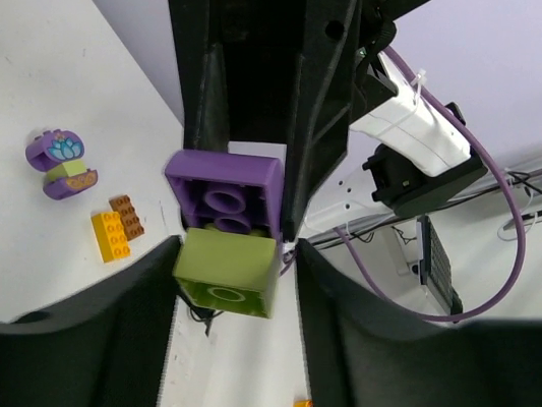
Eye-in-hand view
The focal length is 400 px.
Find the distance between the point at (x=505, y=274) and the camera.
approximately 119.1 cm

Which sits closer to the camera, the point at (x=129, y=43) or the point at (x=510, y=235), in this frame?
the point at (x=129, y=43)

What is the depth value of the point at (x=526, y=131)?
approximately 82.0 cm

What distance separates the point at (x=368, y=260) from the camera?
approximately 107.3 cm

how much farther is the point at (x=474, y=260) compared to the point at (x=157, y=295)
approximately 105.9 cm

